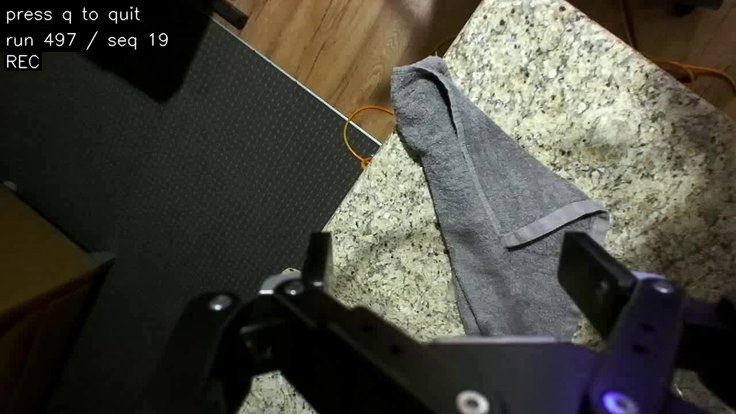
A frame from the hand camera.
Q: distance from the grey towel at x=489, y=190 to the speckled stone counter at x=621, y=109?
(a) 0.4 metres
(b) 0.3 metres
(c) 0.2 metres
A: c
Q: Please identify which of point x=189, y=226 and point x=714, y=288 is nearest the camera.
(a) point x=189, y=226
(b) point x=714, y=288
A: b
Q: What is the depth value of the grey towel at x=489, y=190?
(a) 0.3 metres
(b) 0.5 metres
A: b
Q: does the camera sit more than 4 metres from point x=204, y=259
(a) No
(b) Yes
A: a
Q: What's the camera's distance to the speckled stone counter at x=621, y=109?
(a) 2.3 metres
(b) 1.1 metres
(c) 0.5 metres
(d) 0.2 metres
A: c
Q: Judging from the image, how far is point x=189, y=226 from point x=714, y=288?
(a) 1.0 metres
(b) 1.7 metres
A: b
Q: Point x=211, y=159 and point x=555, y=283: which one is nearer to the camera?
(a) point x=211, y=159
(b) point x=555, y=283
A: b
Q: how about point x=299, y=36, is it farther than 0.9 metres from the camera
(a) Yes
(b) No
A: a
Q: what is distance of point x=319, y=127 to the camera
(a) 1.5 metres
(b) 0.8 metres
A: a
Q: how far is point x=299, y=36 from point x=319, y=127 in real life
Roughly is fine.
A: 0.3 metres
